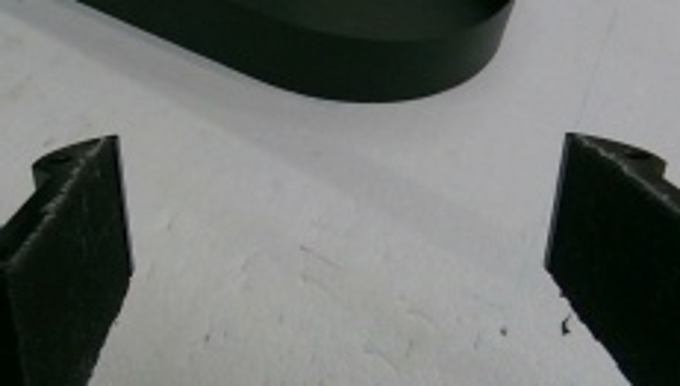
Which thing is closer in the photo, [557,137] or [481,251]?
[481,251]

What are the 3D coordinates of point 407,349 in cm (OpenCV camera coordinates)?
(1.9, 4.5, 18.3)

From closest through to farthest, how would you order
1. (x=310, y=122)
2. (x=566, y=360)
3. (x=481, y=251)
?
1. (x=566, y=360)
2. (x=481, y=251)
3. (x=310, y=122)

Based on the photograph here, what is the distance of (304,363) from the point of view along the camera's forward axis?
0.576 feet

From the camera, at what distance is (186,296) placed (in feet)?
0.603

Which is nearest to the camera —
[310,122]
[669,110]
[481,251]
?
[481,251]

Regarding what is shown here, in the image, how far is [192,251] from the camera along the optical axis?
7.65 inches

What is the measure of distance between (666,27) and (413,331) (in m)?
0.228

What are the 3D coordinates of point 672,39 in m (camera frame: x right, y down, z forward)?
(0.157, -0.072, 0.319)

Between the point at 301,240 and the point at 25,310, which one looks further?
the point at 301,240

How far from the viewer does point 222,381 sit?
0.168m

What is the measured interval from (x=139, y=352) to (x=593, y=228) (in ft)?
0.399

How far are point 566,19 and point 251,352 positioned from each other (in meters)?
0.233

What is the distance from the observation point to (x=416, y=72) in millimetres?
248

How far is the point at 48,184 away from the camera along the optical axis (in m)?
0.088

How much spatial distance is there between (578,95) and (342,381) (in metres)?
0.170

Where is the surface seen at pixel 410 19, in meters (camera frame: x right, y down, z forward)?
(0.032, -0.079, 0.300)

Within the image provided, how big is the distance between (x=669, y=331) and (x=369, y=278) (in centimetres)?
11.8

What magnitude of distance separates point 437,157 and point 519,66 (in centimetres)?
7.5

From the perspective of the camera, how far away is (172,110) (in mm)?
235

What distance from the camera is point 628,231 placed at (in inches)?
3.67

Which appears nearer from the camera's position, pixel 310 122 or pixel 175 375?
pixel 175 375

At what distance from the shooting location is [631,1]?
33.8 cm
